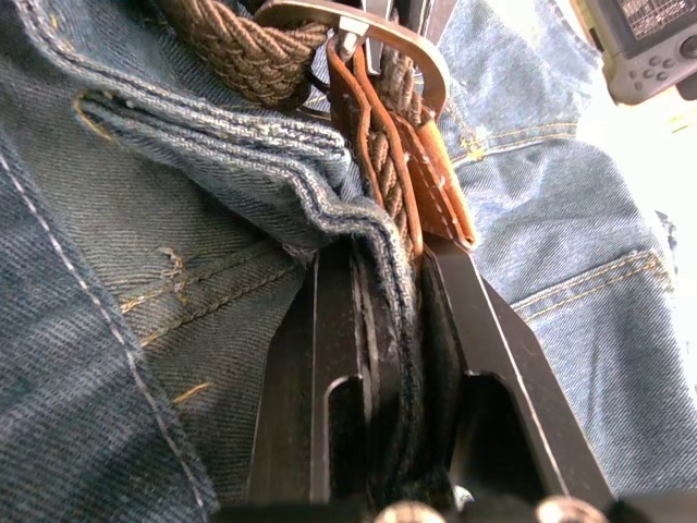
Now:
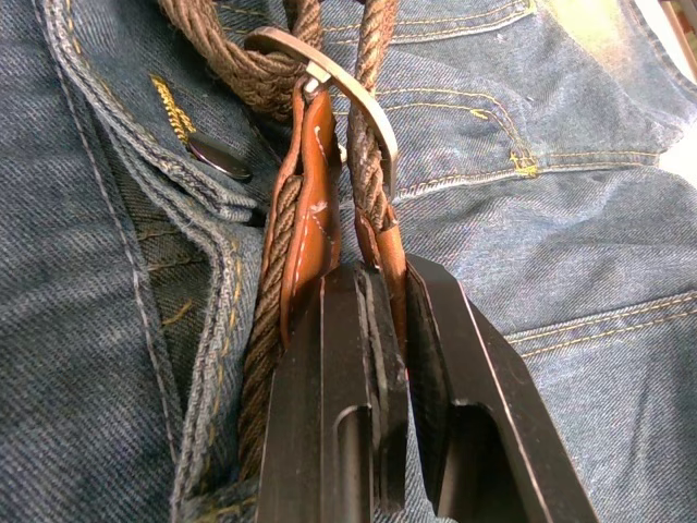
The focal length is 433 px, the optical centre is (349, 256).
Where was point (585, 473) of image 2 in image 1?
hidden
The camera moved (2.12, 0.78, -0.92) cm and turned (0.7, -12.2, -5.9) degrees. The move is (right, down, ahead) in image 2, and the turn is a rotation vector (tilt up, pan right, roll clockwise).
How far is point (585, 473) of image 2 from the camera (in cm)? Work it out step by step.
Same point in image 1: hidden, so can't triangulate
Depth by eye ~ 12.4 cm
